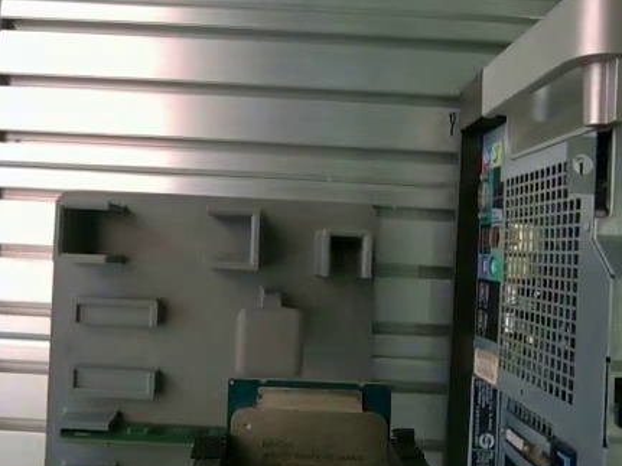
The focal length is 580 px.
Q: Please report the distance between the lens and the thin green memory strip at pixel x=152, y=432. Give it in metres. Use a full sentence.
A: Along the camera's viewing axis, the thin green memory strip at pixel x=152, y=432 is 0.366 m out.
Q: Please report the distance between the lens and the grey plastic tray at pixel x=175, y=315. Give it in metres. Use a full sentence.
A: Along the camera's viewing axis, the grey plastic tray at pixel x=175, y=315 is 0.382 m out.
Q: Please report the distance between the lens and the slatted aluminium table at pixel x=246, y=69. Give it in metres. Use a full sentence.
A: Along the camera's viewing axis, the slatted aluminium table at pixel x=246, y=69 is 0.397 m out.
